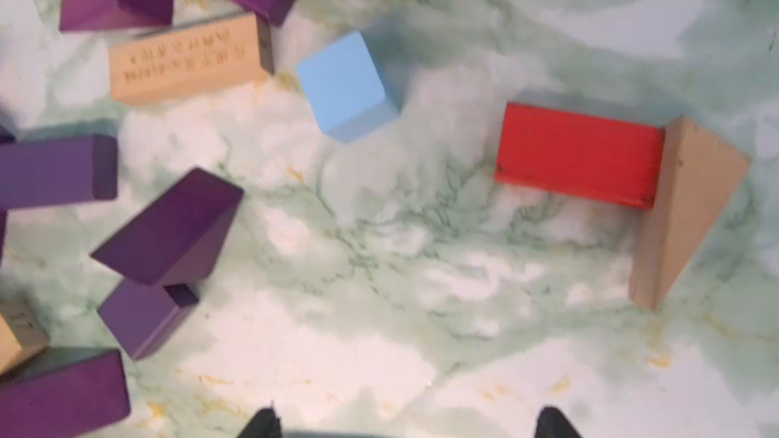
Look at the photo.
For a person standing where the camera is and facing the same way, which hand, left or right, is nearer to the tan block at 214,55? Left.
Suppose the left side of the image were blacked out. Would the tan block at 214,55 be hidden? Yes.
